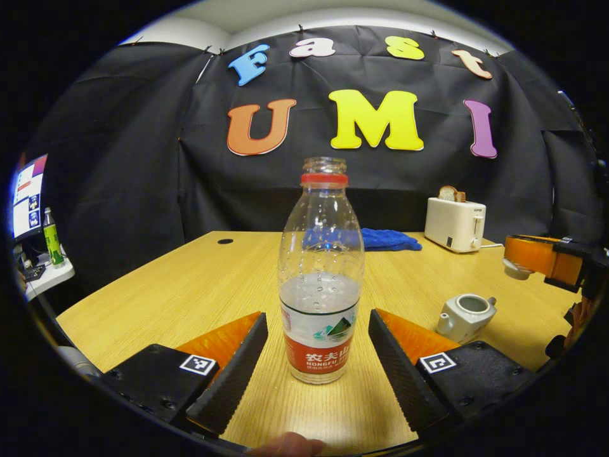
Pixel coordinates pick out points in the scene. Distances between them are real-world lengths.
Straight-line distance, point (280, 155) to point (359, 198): 33.1 centimetres.
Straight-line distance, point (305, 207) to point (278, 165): 63.5 centimetres.
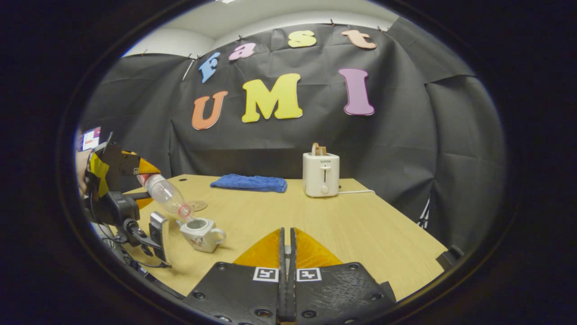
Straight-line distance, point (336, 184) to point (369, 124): 39.1 centimetres.
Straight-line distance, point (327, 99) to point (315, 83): 13.5 centimetres.
